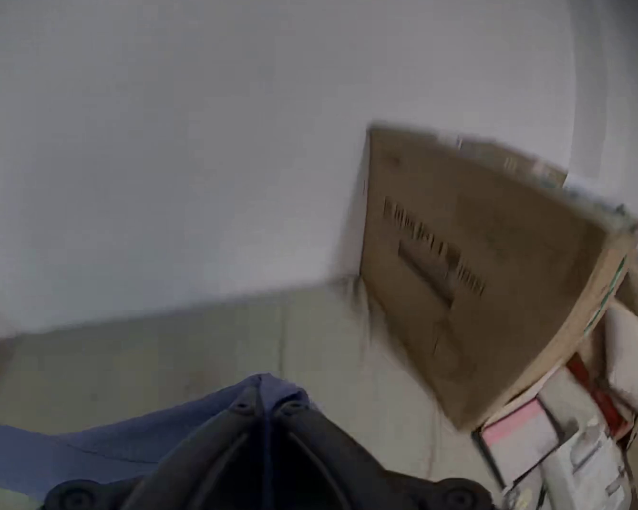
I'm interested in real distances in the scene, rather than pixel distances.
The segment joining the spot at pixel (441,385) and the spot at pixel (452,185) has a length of 41.6 centimetres.
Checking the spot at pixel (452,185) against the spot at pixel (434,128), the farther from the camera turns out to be the spot at pixel (434,128).
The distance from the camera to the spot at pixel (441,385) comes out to 52.8 centimetres.
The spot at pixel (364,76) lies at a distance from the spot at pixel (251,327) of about 71.6 centimetres.
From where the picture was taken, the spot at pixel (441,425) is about 46.7 centimetres away.
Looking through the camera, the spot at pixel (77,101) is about 37.7 centimetres away.
